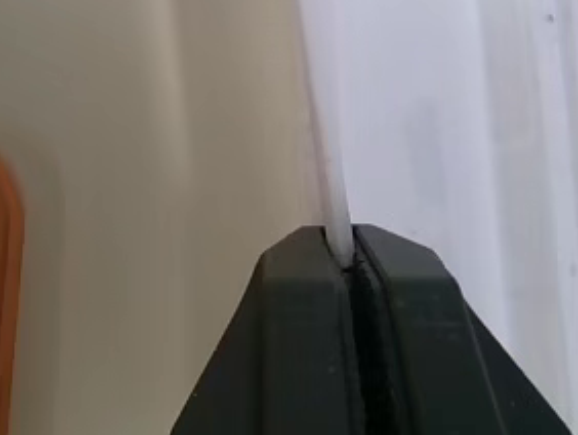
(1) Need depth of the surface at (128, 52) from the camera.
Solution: It's 16.3cm away.
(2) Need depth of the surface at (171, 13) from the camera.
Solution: It's 17.2cm away.
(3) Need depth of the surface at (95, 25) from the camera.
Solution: It's 15.9cm away.
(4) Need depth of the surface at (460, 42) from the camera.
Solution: It's 15.8cm away.
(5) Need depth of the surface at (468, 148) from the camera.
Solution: It's 15.6cm away.
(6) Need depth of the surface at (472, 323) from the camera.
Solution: It's 7.5cm away.
